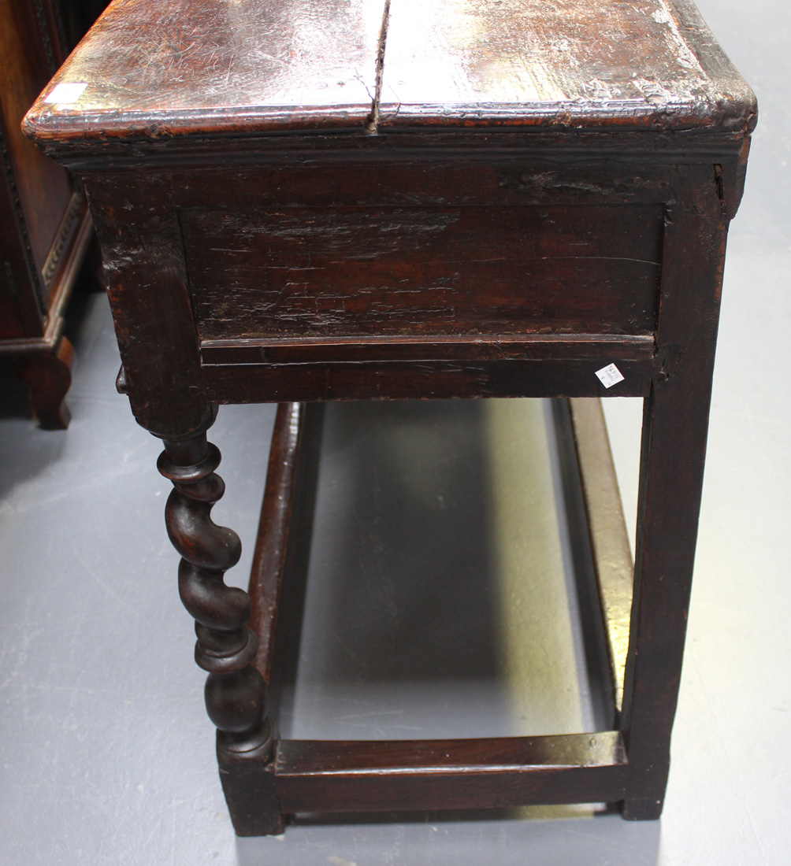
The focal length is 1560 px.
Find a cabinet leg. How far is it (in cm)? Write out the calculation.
Position in the image: (220, 633)
Edge pixels: (185, 439), (258, 834)
Span in pixels = √((258 − 185)² + (834 − 439)²) = 402 px
Real span ≈ 42.0 cm
Depth = focal length × real span ÷ span in pixels = 1560 × 42.0 ÷ 402 = 163.0 cm
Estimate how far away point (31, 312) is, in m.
2.243
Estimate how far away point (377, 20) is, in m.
1.470
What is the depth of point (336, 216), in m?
1.385
